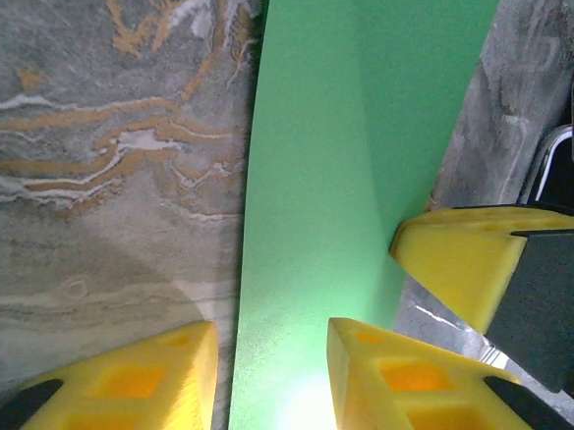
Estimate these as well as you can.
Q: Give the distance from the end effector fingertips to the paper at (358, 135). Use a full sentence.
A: The gap from the gripper tips to the paper at (358, 135) is around 0.058 m.
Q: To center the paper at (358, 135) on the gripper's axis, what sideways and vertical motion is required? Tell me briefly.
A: You'd move 0.024 m right and 0.041 m up.
